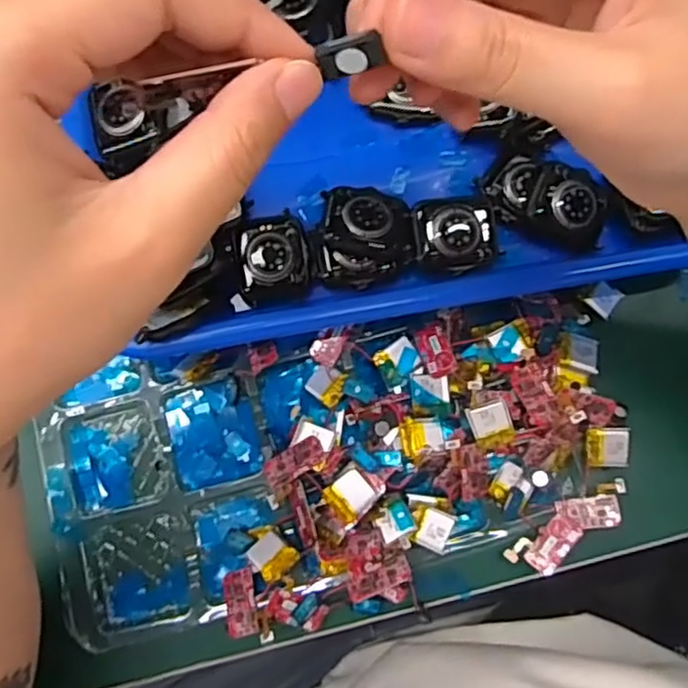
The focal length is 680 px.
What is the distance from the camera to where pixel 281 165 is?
34.7 cm

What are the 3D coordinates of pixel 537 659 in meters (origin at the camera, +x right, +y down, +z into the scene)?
(0.092, 0.150, 0.325)

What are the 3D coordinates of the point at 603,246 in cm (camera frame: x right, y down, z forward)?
(13.0, -4.9, 34.1)

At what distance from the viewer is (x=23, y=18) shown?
11.4cm

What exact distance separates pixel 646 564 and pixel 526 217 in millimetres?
247

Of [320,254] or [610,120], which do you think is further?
[320,254]

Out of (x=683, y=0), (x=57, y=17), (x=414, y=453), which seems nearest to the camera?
(x=57, y=17)

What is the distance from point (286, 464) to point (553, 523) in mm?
130

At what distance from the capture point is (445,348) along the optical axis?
32.9 cm

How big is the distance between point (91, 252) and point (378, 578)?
22.8 cm

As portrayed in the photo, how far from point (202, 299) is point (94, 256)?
0.628 ft

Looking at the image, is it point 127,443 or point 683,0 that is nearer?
point 683,0

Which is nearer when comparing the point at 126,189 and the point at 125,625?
the point at 126,189

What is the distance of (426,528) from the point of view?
32.2cm

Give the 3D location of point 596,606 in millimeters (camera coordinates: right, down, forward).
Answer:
(157, 163, 423)

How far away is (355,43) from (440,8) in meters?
0.020

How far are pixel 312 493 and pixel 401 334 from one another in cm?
9.0

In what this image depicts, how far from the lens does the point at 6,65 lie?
113mm

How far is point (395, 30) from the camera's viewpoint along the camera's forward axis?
0.148 meters

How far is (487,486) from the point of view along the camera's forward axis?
33.0cm

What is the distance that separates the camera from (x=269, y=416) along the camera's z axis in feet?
1.114

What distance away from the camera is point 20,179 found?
12.1 centimetres

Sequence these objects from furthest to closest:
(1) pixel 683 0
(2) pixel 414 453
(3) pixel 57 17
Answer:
(2) pixel 414 453
(1) pixel 683 0
(3) pixel 57 17
